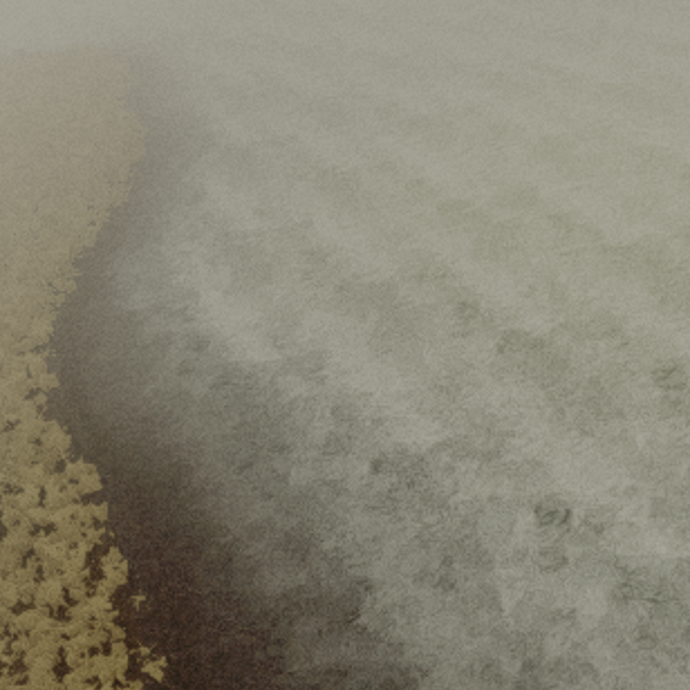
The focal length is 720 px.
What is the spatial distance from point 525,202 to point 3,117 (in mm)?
24529

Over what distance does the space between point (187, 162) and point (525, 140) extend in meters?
12.5

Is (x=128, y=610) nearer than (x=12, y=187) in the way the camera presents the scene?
Yes

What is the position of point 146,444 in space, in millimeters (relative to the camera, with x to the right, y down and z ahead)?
(-4740, 2374, 16370)

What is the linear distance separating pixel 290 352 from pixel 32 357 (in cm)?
709

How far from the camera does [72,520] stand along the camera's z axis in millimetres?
14248

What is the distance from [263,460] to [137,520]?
124 inches

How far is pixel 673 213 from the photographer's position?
24168mm

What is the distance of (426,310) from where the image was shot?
67.5ft

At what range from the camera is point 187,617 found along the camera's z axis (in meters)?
12.6

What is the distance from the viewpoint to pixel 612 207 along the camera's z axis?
2469 cm

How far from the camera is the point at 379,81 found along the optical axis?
113ft

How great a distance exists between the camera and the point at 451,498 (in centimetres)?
1507

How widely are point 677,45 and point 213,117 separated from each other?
62.8ft

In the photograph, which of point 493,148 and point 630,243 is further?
point 493,148

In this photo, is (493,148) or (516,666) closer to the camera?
(516,666)

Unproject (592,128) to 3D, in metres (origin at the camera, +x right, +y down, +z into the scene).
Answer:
(8.35, -7.33, 29.27)

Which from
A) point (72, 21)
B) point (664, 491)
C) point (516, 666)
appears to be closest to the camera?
point (516, 666)

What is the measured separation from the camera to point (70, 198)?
26302 millimetres

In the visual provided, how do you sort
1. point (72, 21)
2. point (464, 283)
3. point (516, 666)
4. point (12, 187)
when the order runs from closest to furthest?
point (516, 666), point (464, 283), point (12, 187), point (72, 21)

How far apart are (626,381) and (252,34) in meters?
31.7
